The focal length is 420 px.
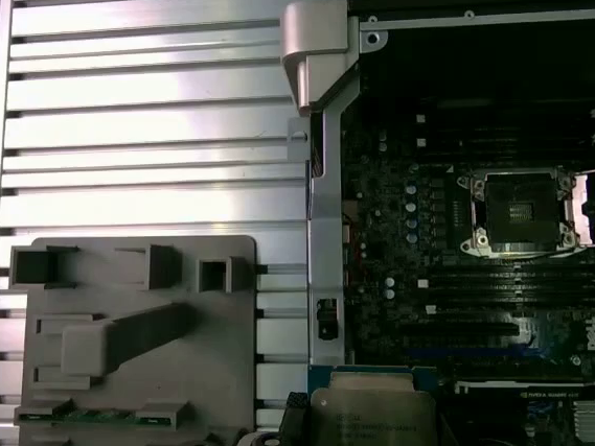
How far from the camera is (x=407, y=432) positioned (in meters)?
0.151

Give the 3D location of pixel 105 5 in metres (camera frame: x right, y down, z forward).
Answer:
(-0.179, -0.203, 0.388)

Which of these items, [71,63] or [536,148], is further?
[71,63]

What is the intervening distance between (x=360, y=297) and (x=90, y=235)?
246 mm

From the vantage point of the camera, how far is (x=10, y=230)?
0.387m

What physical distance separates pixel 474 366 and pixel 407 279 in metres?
0.081

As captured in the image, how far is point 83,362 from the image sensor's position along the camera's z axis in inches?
8.82

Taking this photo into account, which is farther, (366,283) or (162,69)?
(162,69)

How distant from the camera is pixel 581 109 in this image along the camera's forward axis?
0.316m

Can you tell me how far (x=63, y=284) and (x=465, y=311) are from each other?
335 mm

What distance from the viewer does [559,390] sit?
0.294 m

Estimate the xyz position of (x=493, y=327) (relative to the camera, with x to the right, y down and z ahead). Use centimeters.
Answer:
(14.9, 8.0, 30.9)

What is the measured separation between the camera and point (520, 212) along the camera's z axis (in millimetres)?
313

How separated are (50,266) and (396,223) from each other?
292 mm

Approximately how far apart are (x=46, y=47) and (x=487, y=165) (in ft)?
1.343

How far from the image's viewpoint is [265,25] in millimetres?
378

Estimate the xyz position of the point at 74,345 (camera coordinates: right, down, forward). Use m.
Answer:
(-0.120, 0.066, 0.226)

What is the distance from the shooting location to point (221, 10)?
1.248 ft

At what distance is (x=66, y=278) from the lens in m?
0.368

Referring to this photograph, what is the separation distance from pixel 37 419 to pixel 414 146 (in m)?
0.376
